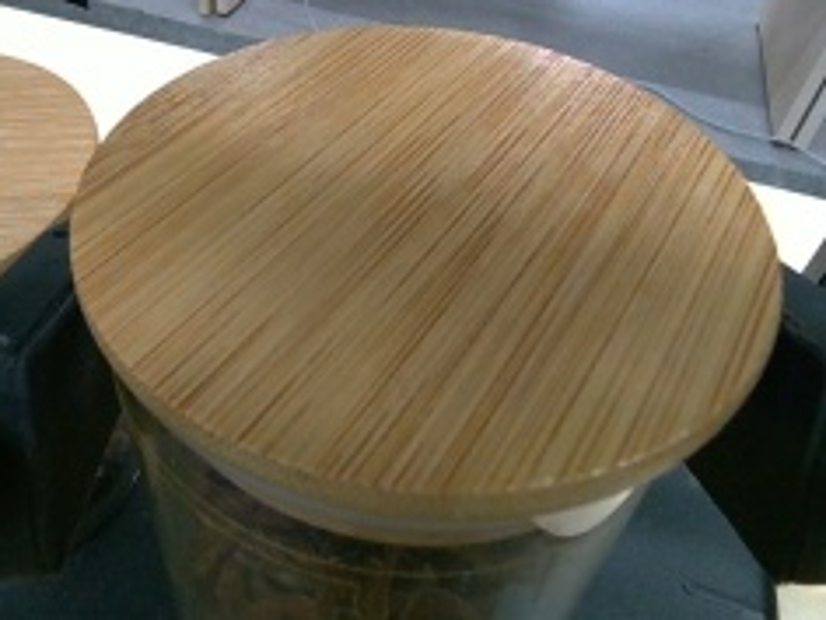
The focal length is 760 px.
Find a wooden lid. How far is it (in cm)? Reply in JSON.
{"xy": [428, 271], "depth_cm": 5.9}
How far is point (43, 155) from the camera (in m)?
0.12
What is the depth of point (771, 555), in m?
0.07
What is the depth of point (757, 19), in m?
1.85
